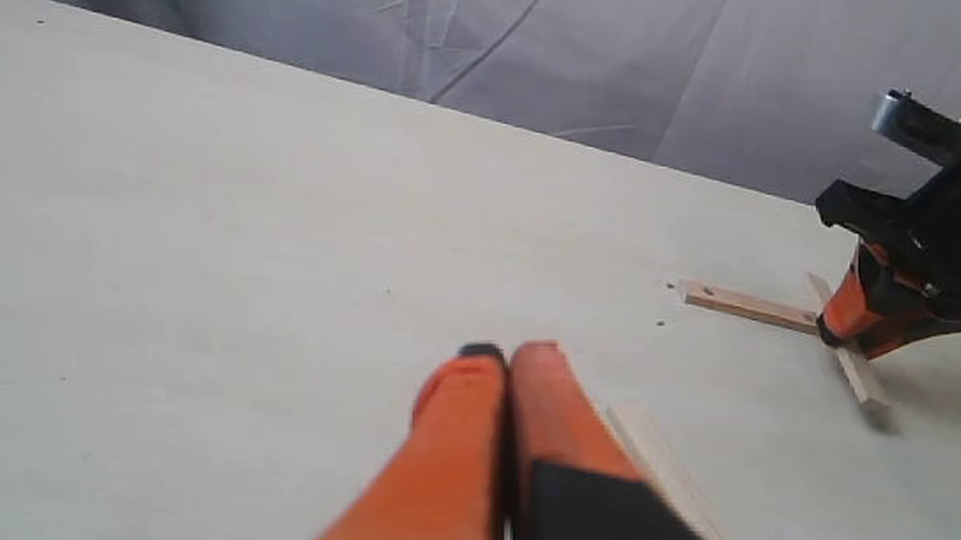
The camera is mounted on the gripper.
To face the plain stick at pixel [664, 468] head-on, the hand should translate 7.6 centimeters to the right and 20.7 centimeters down.
